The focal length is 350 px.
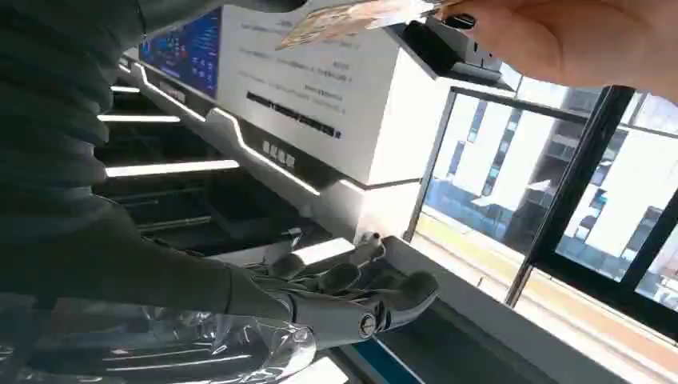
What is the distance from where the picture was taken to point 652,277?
2.616 meters

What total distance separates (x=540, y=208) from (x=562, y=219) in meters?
0.344

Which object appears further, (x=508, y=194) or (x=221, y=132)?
(x=221, y=132)

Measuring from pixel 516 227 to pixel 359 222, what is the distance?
1.607 m

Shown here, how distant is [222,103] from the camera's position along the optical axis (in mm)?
4885

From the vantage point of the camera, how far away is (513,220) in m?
3.489

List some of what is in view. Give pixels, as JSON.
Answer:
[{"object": "card", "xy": [344, 18]}]

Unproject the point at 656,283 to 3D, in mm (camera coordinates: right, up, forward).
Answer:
(2403, -677, 2602)

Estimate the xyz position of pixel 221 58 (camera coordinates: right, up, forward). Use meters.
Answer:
(-1.673, 1.926, 4.851)

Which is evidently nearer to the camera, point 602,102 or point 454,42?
point 454,42

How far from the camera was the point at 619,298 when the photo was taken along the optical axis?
2.697 m

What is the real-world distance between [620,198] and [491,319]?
1.449 m

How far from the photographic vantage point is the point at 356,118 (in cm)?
316.0

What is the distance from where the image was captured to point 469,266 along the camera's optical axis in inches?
152.76

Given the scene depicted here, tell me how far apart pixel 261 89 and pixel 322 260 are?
2415 millimetres

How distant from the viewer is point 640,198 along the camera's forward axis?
2.696m

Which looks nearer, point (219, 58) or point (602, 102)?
point (602, 102)

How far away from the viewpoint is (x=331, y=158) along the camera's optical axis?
343.2 cm
